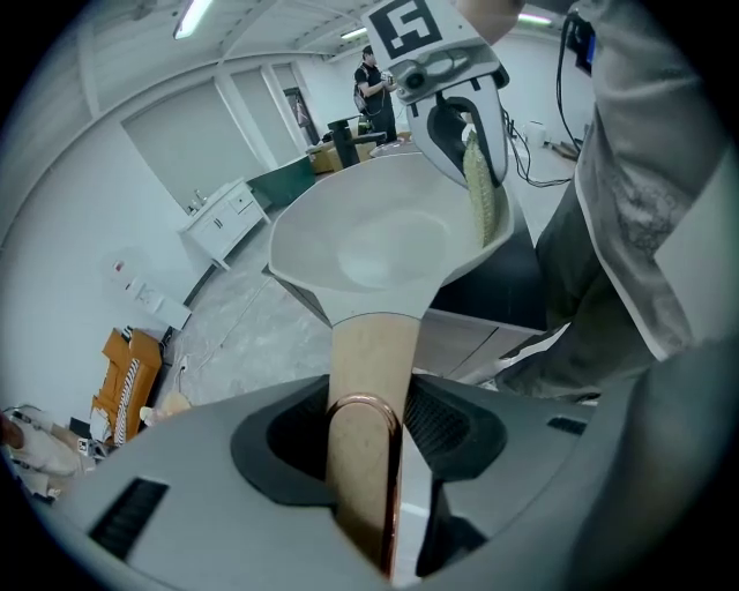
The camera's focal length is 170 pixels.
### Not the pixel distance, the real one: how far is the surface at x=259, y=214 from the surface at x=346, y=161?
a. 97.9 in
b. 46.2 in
a

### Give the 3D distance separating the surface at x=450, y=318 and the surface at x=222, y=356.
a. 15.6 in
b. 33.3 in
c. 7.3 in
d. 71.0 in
d

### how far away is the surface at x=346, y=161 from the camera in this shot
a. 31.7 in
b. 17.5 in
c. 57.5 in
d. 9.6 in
b

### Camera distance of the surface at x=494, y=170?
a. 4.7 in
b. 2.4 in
a

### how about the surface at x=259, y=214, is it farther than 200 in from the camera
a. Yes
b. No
b

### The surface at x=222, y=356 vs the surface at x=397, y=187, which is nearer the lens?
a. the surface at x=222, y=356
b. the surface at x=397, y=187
b

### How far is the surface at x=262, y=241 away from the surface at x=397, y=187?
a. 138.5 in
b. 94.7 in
b

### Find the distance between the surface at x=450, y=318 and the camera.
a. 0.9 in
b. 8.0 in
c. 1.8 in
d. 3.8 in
b

